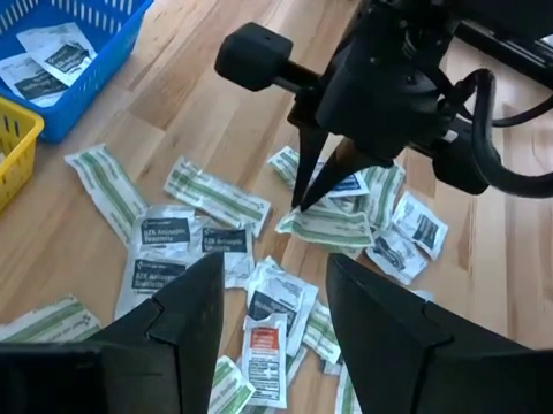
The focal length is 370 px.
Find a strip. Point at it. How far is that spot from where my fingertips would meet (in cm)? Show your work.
Where the fingertips would meet: pixel (277, 275), depth ≈ 11.0 cm
Strip: pixel (201, 190), depth ≈ 30.3 cm
Forward = object depth − fingertip depth = 30.3 − 11.0 = 19.3 cm
Right of the fingertips ≈ -4.4 cm
Down from the fingertips ≈ -3.5 cm
Straight-line distance = √(forward² + right² + down²) = √(19.3² + (-4.4)² + (-3.5)²) = 20.1 cm
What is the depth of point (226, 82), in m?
0.364
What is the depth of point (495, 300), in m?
0.344
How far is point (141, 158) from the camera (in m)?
0.301
